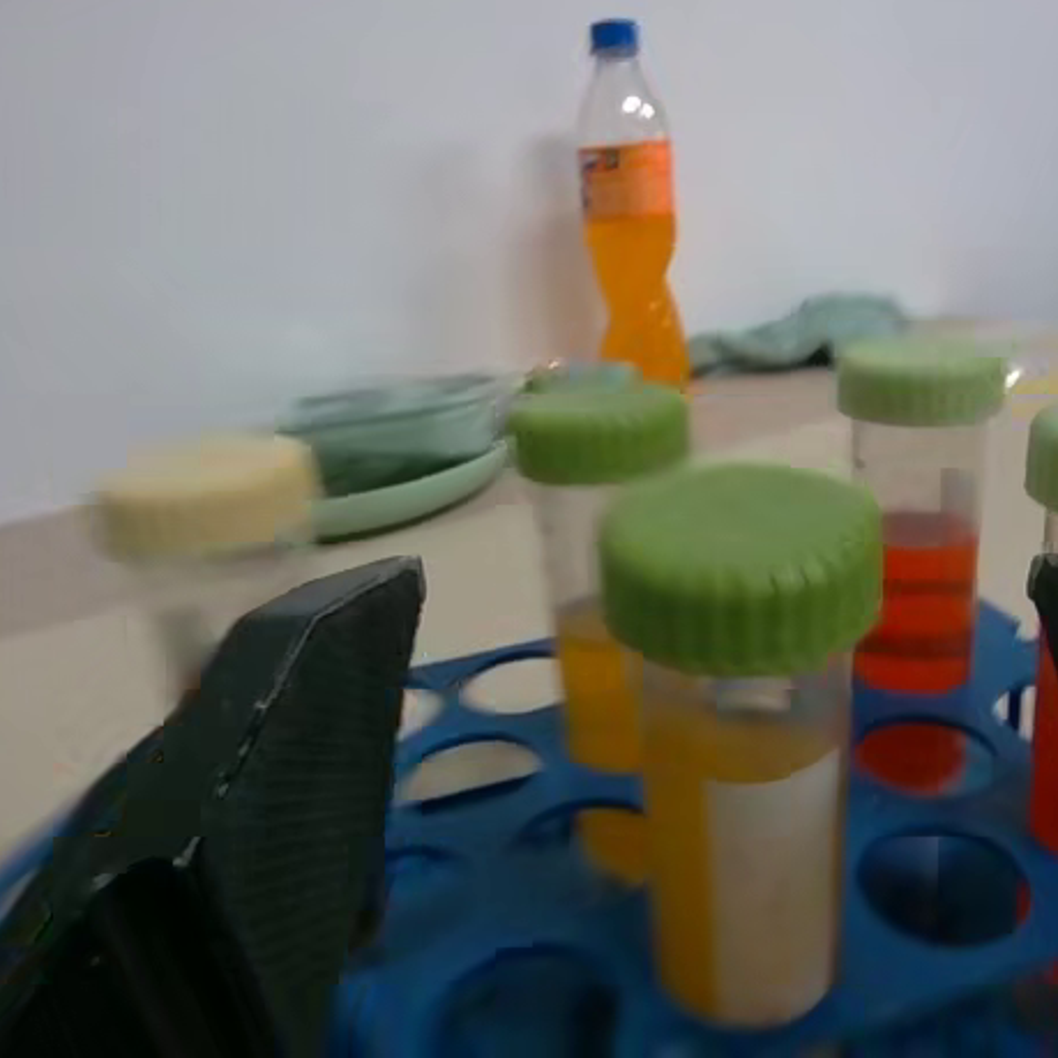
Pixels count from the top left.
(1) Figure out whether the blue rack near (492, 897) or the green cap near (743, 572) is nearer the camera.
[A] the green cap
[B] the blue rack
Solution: A
